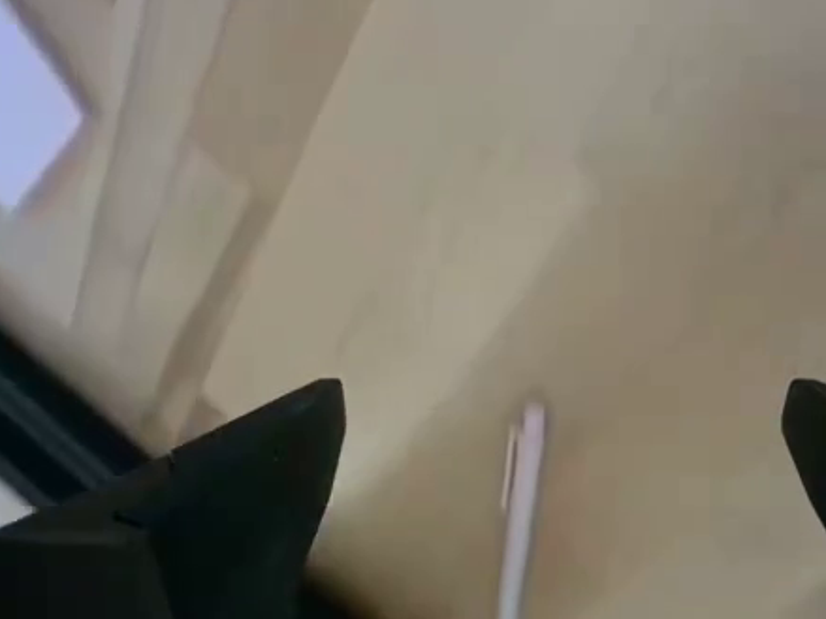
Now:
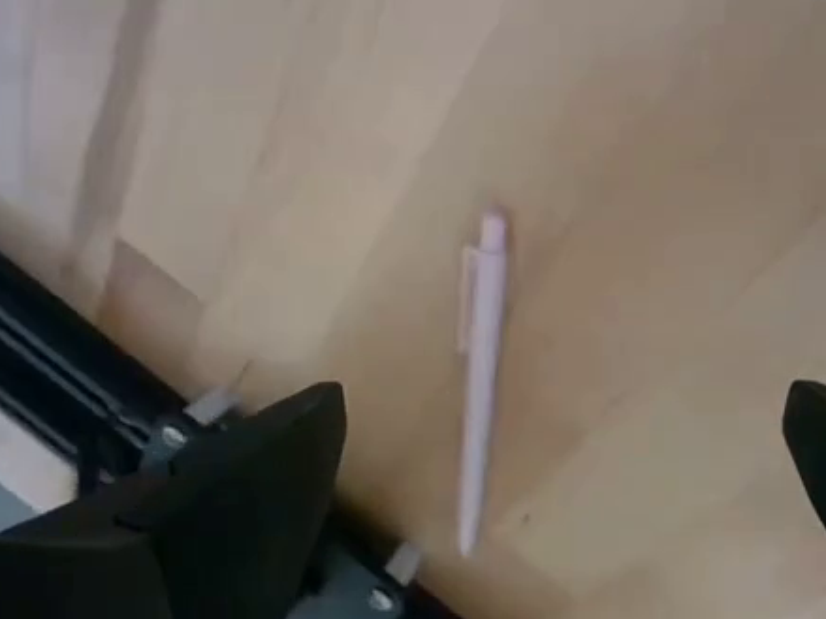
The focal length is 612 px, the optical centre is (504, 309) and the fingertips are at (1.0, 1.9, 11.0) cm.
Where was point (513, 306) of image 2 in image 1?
[547, 479]
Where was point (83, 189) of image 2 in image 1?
[174, 356]
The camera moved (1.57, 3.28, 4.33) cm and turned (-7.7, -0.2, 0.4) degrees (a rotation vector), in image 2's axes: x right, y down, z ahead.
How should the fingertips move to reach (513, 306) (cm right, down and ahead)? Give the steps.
Same point in image 1: (547, 479)
Lens distortion: small
Corrected for the turn = (547, 479) rotated by (7.7, 0.2, -0.4) degrees = (549, 393)
Shift in y = 393 - 306 = 87 px
Pixels from centre = 393 - 309 = 84 px
Depth = (focal length * move down - pixels from centre * move ahead) / shift = (612 * 3.28 - 84 * 4.33) / 87 = (2007.36 - 363.72) / 87 = 1643.64 / 87 = 18.9 cm
Right of the camera = (x - centre x) * depth / focal length = (513 - 504) * 18.9 / 612 = 0.3 cm
Down from the camera = (y - centre y) * depth / focal length = (306 - 309) * 18.9 / 612 = -0.1 cm
From the fingertips = (right, down, depth) - fingertips = (0.3, -0.1, 18.9) - (1.0, 1.9, 11.0) = (-0.7, -2.0, 7.9) cm
Between the fingers? no
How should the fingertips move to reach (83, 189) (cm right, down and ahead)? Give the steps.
Same point in image 1: (174, 356)
Lens distortion: small
Corrected for the turn = (174, 356) rotated by (7.7, 0.2, -0.4) degrees = (177, 276)
Shift in x = 177 - 83 = 94 px
Pixels from centre = 177 - 504 = -327 px
Depth = (focal length * move right - pixels from centre * move ahead) / shift = (612 * 1.57 - (-327) * 4.33) / 94 = (960.84 - (-1415.91)) / 94 = 2376.75 / 94 = 25.3 cm
Right of the camera ≈ -17.6 cm
Down from the camera ≈ -5.0 cm
From the fingertips = (right, down, depth) - fingertips = (-17.6, -5.0, 25.3) - (1.0, 1.9, 11.0) = (-18.6, -6.9, 14.3) cm
Between the fingers? no
